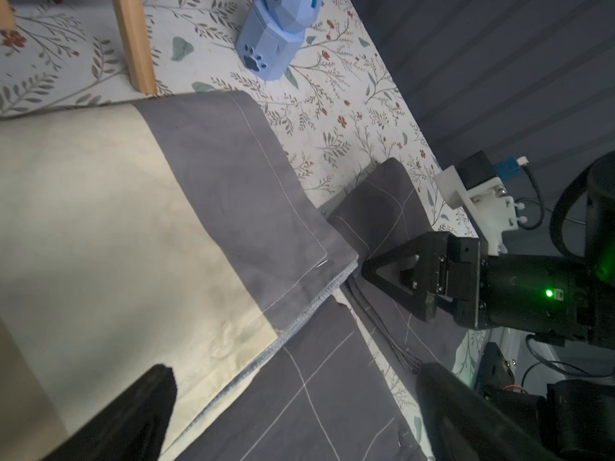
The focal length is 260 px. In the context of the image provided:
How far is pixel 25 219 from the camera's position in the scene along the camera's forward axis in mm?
121

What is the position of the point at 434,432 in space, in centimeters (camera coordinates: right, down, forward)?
(4.1, 6.2, 8.7)

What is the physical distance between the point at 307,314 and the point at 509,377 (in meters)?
0.394

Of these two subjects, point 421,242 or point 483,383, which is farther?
point 483,383

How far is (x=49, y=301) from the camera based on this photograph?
11.9cm

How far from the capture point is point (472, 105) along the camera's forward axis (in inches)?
18.65

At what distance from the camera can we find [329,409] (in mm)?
215

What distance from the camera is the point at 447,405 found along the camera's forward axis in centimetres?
7.9

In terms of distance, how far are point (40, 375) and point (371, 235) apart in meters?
0.255

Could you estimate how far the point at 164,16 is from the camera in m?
0.233

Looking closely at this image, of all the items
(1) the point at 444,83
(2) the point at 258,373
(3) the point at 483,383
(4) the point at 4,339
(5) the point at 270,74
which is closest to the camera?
(4) the point at 4,339

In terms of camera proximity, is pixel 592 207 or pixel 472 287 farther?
pixel 472 287

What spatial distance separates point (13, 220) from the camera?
4.65 inches

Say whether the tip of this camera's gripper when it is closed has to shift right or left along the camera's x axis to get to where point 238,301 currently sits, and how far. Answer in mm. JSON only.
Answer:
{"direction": "left", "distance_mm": 40}

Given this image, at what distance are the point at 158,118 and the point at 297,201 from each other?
121mm

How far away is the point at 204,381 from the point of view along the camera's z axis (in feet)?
0.490

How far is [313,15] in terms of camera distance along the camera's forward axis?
239 millimetres

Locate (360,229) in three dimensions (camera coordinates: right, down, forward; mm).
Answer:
(54, -1, 269)

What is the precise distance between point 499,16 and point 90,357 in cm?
62.1

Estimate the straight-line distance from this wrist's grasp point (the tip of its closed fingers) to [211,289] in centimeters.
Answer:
8.8

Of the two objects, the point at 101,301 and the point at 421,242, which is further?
the point at 421,242

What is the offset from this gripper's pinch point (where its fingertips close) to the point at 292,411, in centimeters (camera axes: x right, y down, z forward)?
(-0.6, 7.9, 10.1)

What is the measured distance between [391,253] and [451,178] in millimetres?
84

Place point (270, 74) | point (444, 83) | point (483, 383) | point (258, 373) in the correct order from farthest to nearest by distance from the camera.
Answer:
point (444, 83)
point (483, 383)
point (270, 74)
point (258, 373)

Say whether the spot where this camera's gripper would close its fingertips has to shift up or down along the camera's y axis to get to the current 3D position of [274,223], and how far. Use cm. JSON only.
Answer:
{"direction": "up", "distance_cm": 5.6}

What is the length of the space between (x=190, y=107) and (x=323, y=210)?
159 millimetres

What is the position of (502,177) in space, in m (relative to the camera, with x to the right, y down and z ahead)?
(0.162, -0.042, 0.225)
